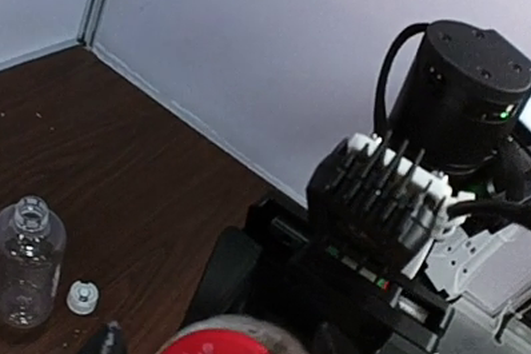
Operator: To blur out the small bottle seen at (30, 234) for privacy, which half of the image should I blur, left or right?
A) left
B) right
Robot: A
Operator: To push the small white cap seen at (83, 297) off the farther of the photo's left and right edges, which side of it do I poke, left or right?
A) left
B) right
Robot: A
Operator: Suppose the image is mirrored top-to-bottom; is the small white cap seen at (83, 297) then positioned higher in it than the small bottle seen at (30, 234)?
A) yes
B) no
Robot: A
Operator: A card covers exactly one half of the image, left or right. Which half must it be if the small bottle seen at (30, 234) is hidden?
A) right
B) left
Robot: B
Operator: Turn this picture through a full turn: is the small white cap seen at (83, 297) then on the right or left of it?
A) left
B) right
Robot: A
